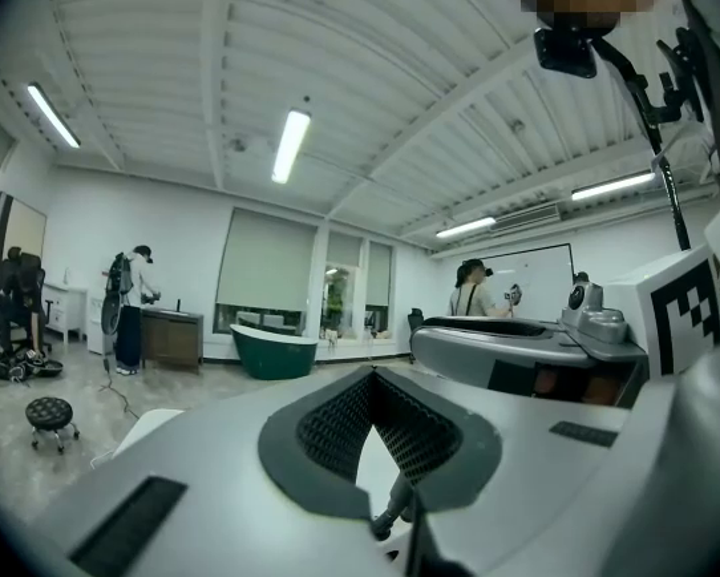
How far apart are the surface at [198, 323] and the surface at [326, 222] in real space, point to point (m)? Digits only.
2.73
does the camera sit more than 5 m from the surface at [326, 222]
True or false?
false
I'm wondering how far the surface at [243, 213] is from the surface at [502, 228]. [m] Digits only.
4.70
